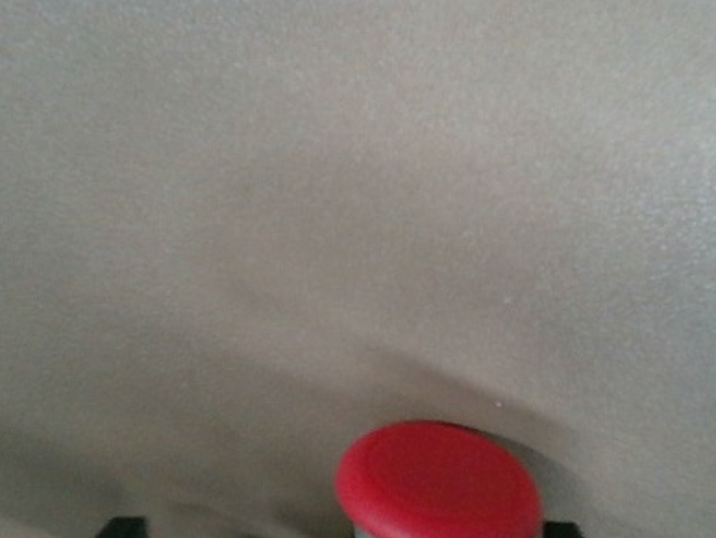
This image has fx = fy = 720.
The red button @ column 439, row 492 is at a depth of 13 cm.
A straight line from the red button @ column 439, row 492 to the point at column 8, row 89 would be 11 cm long.
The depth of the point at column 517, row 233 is 14 cm.
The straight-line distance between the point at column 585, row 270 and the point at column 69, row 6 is 11 cm.
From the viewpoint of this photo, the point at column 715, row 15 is 12 cm away.
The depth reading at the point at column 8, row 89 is 13 cm.
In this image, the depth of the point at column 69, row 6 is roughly 13 cm.
